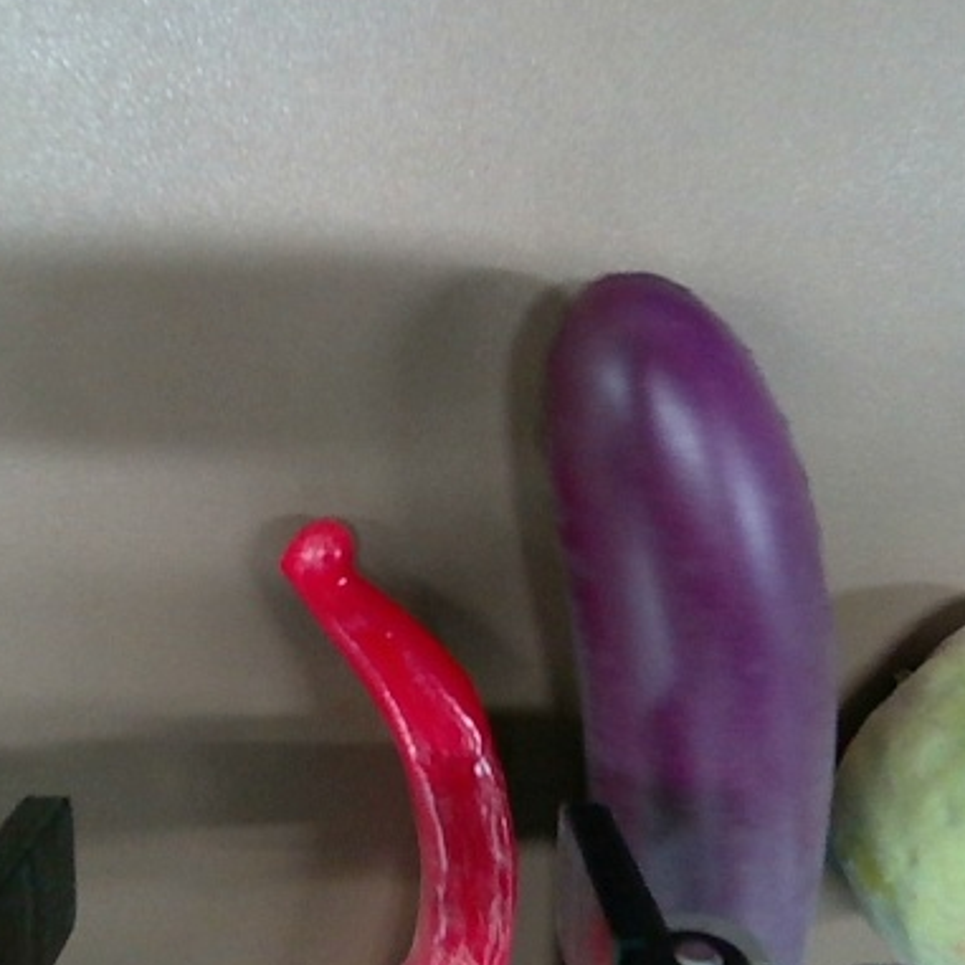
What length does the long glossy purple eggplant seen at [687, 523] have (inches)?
It's 4 in long.
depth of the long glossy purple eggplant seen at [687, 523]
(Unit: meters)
Roughly 0.14 m from the viewpoint.
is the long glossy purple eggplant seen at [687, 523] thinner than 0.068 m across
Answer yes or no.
Yes
